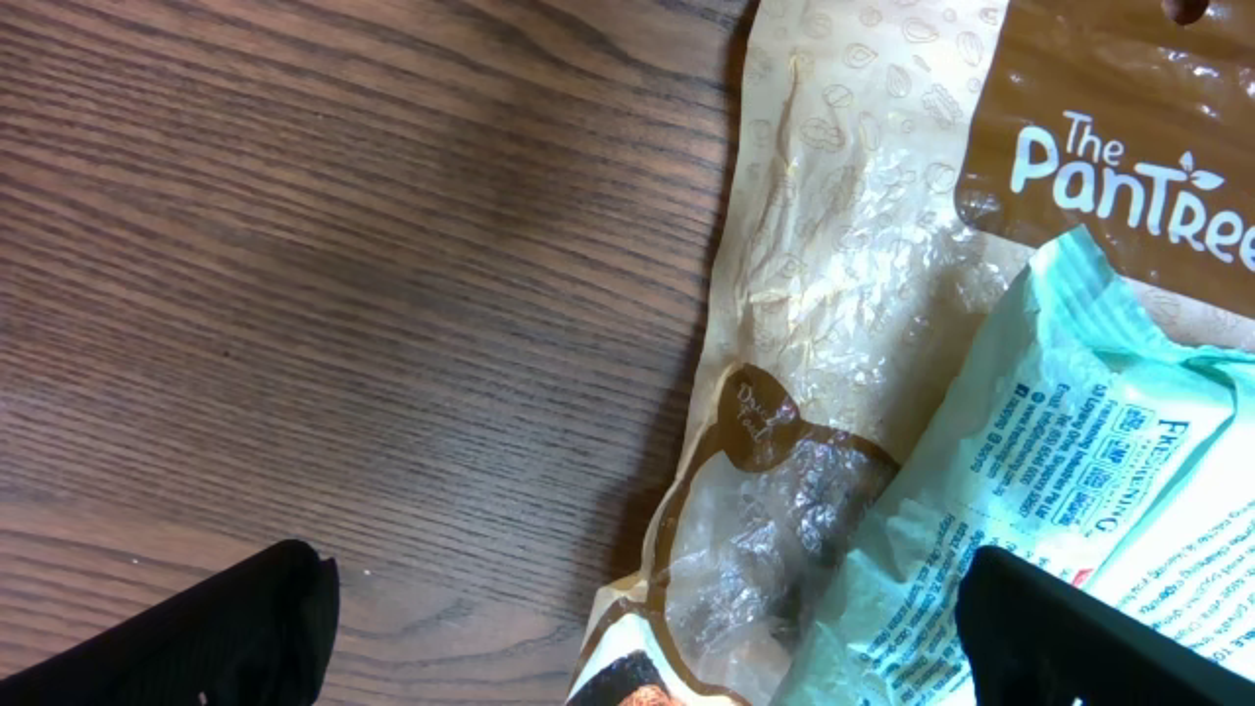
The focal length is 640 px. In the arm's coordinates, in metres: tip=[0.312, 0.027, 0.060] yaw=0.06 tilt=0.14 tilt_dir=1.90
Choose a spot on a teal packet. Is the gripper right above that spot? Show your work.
Teal packet: pixel (1083, 424)
Spot straight below the gripper: (637, 399)
Offset right in the picture ≈ 0.066 m
Offset up in the picture ≈ 0.024 m (measured parallel to the ground, though from here the point appears below the landing spot)
Picture right, in the arm's axes = (cos(yaw), sin(yaw)) = (cos(0.06), sin(0.06)) = (0.998, 0.060)
Picture up, in the arm's axes = (-sin(yaw), cos(yaw)) = (-0.060, 0.998)
Move = offset right × picture right + offset up × picture up = 0.066 × (0.998, 0.060) + 0.024 × (-0.060, 0.998) = (0.064, 0.028) m
Target = tip + move = (0.312, 0.027) + (0.064, 0.028) = (0.376, 0.055) m
Length of the move = √(0.064² + 0.028²) = 0.070 m
Lined up (within 0.02 m)? 0.070 ≥ 0.02, so no
